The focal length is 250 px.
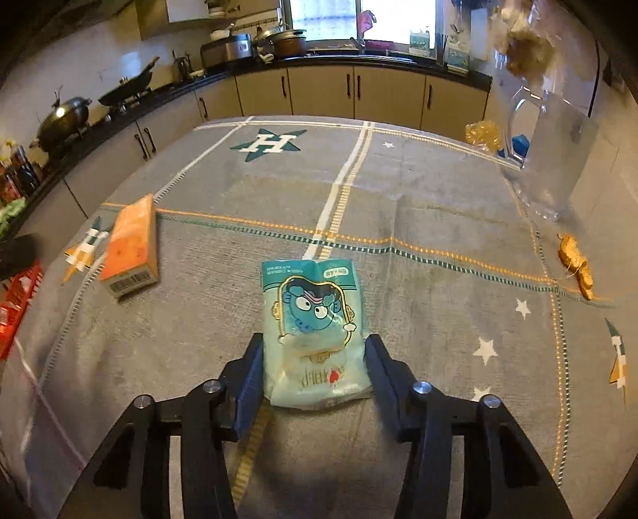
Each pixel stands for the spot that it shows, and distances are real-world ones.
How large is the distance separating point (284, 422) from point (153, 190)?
0.300 metres

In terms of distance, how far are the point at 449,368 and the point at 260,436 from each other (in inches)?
4.21

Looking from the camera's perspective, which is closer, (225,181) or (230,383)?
(230,383)

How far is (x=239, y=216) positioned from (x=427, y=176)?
196mm

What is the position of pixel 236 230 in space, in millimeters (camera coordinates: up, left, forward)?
(37, 63, 189)

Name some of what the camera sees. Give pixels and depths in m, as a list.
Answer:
- matt woven cloth (419,248): 0.167 m
- smooth cardboard box (130,248): 0.153 m

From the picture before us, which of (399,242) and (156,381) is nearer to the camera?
(156,381)

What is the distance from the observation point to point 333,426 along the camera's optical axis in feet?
0.339

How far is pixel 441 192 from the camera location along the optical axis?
209 mm

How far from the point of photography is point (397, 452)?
0.092 meters

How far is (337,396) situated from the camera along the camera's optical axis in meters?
0.101

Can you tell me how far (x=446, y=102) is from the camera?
860mm

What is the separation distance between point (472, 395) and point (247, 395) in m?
0.117

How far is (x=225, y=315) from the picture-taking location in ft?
0.470

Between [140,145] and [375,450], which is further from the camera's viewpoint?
[140,145]

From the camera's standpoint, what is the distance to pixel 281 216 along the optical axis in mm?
195

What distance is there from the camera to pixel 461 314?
0.133 metres

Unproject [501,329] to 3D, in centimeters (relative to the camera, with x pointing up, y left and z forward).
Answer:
(-3.5, -12.3, 12.3)
